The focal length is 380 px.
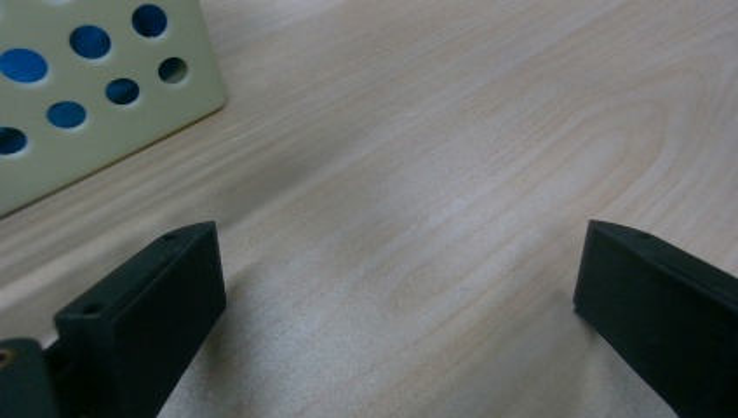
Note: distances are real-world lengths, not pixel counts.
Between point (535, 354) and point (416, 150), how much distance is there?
0.069 m

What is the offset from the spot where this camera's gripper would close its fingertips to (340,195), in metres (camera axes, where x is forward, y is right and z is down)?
(0.002, -0.018, -0.012)

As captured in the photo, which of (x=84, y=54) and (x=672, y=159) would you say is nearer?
(x=84, y=54)

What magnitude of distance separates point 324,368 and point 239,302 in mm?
28

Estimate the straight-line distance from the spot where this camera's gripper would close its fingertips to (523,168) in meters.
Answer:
0.046

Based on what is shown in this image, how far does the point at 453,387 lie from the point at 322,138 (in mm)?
85

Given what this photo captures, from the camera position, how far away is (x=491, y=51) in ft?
0.511

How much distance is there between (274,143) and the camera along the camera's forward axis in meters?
0.127

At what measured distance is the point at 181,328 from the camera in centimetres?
6.8

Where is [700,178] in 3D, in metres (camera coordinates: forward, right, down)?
(0.121, 0.107, -0.010)

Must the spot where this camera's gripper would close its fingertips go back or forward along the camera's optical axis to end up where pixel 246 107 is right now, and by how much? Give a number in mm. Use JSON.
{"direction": "forward", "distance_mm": 23}

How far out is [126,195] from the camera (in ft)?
0.375

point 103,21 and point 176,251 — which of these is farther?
point 103,21

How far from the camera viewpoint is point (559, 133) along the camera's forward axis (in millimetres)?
131

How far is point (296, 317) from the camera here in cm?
9.5

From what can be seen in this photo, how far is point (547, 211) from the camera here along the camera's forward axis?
0.372ft

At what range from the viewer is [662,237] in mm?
109

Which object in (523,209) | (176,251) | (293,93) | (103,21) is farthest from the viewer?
(293,93)

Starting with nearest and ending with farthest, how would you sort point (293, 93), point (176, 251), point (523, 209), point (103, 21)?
point (176, 251), point (103, 21), point (523, 209), point (293, 93)

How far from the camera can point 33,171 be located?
104 millimetres

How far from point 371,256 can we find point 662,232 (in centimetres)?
8.6

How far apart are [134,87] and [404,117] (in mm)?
84

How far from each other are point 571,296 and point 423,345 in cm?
4.2

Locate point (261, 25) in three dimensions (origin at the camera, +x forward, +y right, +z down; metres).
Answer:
(0.164, -0.047, -0.080)

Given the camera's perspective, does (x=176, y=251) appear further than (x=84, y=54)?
No

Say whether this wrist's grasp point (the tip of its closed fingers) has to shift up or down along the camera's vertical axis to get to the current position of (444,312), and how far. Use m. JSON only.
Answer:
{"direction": "down", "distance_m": 0.019}

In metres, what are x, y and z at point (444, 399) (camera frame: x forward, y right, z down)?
(0.086, 0.017, 0.043)
